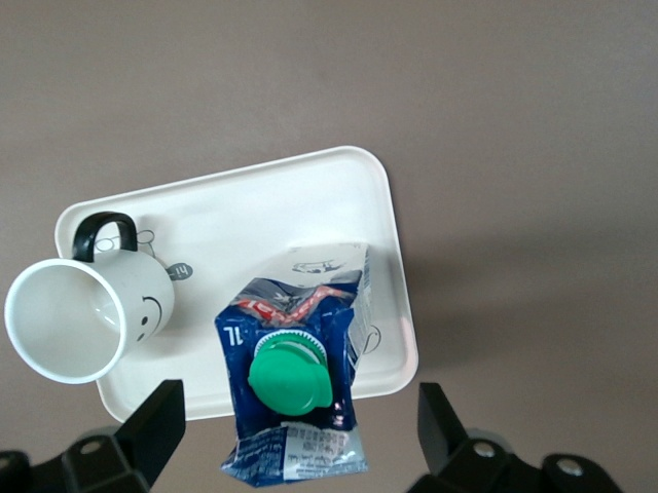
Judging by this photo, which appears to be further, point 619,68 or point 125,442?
point 619,68

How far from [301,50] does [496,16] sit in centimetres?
15.7

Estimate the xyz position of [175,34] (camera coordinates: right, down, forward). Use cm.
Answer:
(-13.5, -18.5, 34.1)

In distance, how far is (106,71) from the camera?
35.1cm

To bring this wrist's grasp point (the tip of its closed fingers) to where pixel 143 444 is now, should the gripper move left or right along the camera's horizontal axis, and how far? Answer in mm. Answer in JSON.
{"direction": "left", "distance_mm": 45}

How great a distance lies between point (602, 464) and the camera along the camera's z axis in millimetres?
350

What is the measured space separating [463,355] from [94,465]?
1.015 feet

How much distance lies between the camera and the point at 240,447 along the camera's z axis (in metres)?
0.160

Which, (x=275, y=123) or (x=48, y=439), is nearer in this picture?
(x=275, y=123)

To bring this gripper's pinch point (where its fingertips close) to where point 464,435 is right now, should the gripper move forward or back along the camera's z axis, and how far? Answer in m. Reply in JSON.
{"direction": "back", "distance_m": 0.048}

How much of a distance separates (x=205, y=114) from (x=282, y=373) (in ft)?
0.878

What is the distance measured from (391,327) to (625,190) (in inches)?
8.69

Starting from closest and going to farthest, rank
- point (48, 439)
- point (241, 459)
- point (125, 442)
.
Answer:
point (125, 442), point (241, 459), point (48, 439)

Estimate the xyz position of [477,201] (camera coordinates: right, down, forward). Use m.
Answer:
(0.122, -0.039, 0.332)

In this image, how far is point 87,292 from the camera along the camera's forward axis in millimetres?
341

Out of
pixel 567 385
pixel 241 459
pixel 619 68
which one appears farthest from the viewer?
pixel 567 385

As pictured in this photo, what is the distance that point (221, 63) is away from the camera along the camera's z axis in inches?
13.36

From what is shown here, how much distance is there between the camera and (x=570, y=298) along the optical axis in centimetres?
33.5

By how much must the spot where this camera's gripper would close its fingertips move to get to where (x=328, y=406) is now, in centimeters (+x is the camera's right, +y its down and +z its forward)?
(1.0, 0.4, -0.5)

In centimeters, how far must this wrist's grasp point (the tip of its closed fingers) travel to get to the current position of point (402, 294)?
19.1

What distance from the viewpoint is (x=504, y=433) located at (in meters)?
0.356

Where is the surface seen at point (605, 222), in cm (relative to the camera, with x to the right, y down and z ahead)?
(22.4, -2.1, 32.4)

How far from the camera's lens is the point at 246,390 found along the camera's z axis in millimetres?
167

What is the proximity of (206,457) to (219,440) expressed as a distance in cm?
2.5

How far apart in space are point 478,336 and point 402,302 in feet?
0.245

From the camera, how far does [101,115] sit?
14.03 inches

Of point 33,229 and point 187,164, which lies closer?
point 187,164
